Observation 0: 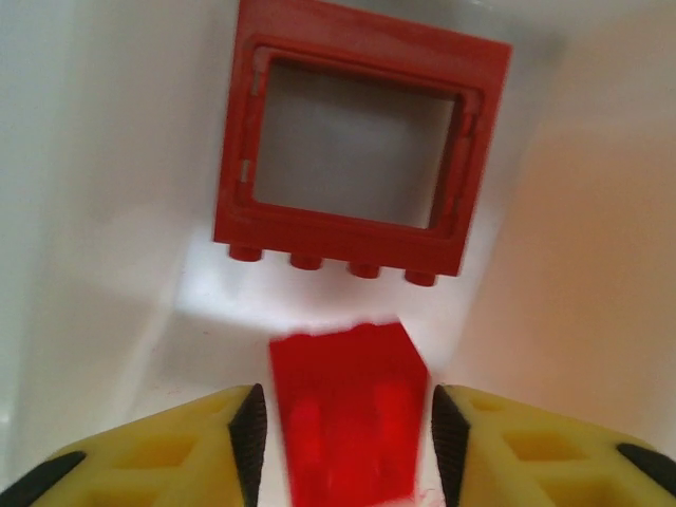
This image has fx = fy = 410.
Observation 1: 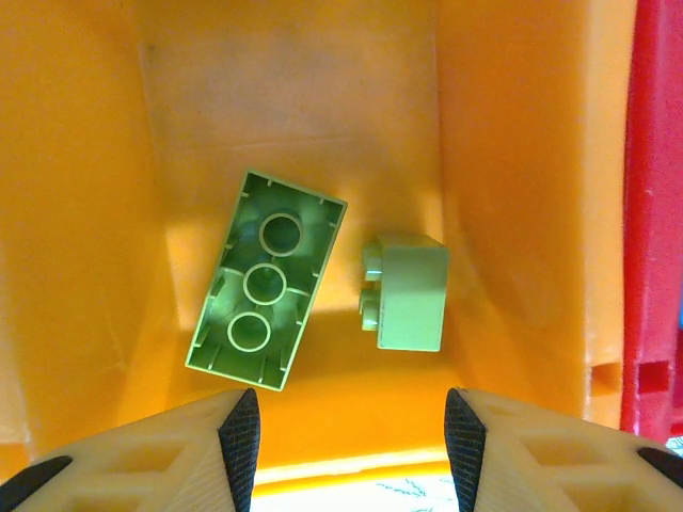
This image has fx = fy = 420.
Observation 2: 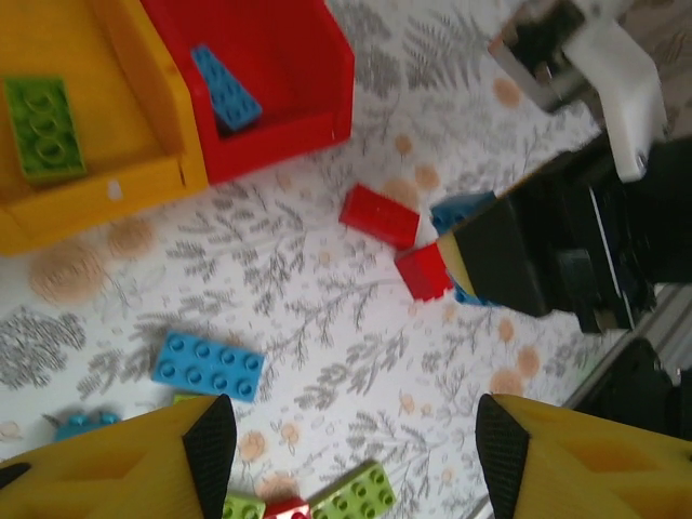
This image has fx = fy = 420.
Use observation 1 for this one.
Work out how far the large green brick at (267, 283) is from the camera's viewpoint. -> Approximately 13cm
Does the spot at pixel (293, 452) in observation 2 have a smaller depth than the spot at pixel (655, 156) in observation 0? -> Nope
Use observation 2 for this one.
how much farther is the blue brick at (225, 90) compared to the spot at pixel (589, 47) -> Approximately 17cm
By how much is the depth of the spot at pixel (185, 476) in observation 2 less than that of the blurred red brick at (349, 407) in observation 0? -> 3cm
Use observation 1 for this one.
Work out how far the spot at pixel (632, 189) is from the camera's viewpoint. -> Approximately 8cm
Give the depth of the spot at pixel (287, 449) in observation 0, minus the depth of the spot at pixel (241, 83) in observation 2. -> -24cm
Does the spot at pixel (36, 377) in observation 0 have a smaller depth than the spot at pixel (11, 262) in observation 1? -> Nope
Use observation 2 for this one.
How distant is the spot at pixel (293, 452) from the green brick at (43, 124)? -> Approximately 26cm
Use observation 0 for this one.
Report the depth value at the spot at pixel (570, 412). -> Approximately 16cm
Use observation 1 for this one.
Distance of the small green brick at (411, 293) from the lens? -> Approximately 12cm
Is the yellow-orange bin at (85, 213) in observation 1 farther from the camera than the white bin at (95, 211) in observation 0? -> Nope
